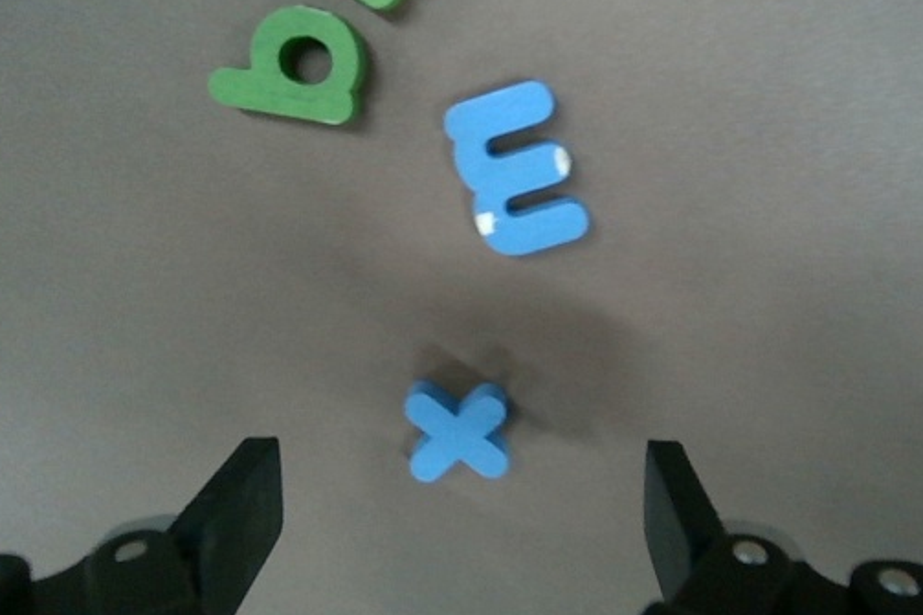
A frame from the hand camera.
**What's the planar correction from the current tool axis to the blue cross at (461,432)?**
left 0.1 centimetres, up 1.1 centimetres

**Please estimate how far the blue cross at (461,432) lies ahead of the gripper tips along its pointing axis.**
0.7 centimetres

